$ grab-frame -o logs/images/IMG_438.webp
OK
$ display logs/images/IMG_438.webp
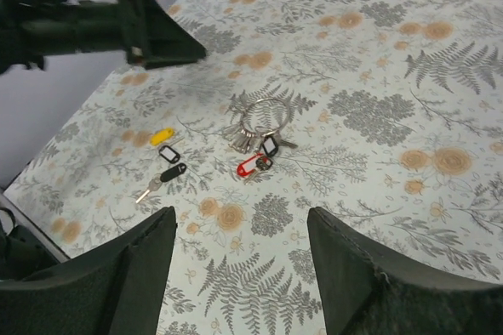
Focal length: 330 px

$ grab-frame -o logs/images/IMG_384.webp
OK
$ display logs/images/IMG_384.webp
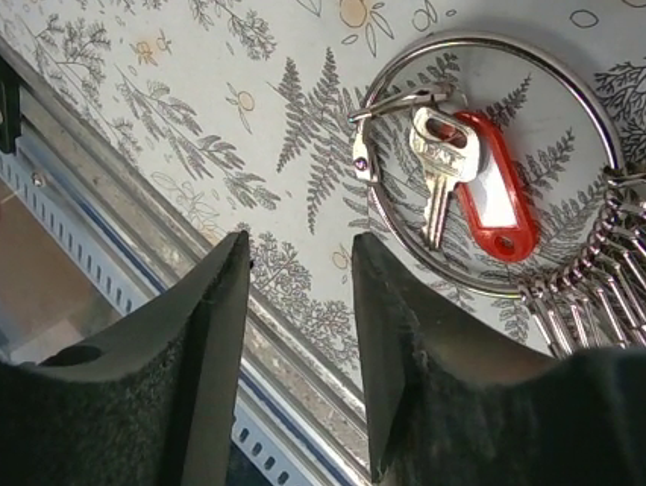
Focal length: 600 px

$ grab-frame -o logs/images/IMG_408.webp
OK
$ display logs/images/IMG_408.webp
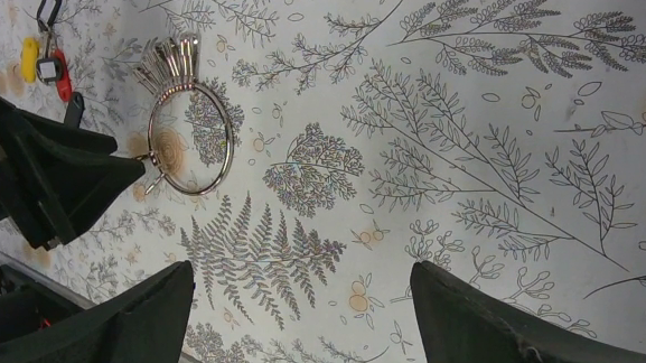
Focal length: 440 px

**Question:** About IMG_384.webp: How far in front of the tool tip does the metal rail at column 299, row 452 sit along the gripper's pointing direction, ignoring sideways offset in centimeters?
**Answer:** roughly 0.5 cm

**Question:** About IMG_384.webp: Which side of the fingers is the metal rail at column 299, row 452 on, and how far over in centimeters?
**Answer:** left 0.2 cm

